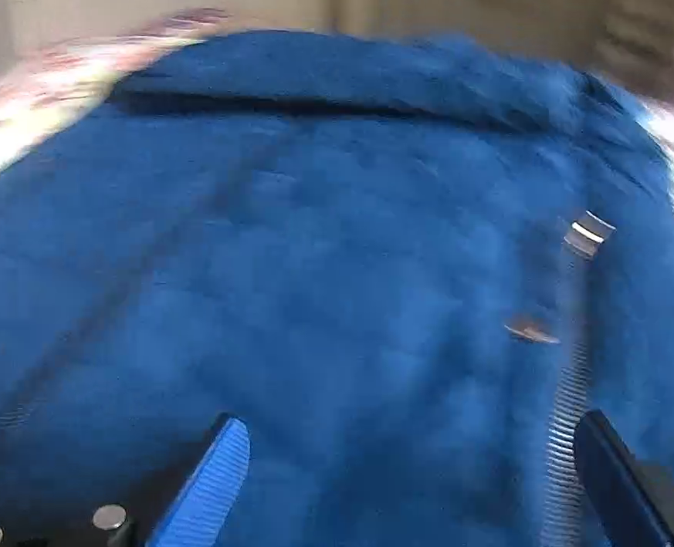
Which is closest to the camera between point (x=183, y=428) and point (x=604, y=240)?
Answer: point (x=183, y=428)
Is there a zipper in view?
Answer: Yes, there is a zipper in view.
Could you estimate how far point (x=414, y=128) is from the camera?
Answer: 305 millimeters
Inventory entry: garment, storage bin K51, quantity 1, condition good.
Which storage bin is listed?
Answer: Bin K51.
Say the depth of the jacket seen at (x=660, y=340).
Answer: 150 millimeters
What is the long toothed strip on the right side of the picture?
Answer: A zipper.
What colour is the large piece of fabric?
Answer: The large piece of fabric is blue.
